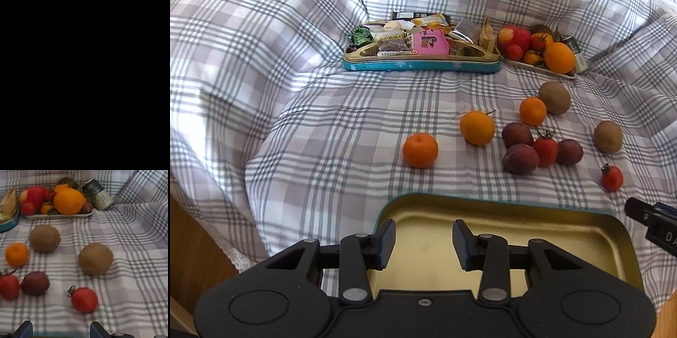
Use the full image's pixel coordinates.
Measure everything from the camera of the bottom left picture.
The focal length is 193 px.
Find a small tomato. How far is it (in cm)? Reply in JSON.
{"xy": [84, 299], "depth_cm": 24.9}
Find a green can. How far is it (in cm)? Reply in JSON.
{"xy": [98, 197], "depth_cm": 51.1}
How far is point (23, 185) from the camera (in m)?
0.555
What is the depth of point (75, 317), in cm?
25.5
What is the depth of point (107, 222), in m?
0.451
